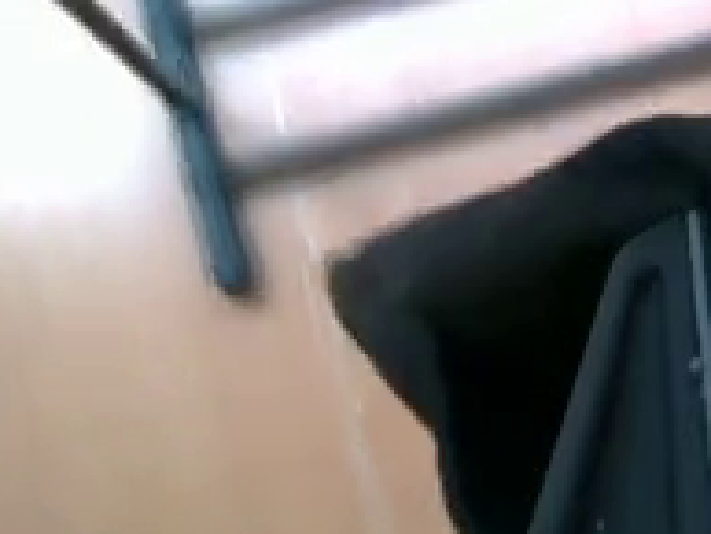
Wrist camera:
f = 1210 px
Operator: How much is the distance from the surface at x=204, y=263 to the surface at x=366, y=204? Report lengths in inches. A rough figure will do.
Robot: 7 in.
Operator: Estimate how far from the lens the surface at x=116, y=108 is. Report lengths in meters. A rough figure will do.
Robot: 1.33 m.
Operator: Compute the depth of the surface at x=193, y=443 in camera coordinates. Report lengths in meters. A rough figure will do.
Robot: 1.27 m.
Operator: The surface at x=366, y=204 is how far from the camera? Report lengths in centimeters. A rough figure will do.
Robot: 127 cm.
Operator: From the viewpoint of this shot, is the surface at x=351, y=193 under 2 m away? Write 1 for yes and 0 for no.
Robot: 1
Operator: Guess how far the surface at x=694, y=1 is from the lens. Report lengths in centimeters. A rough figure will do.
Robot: 124 cm.
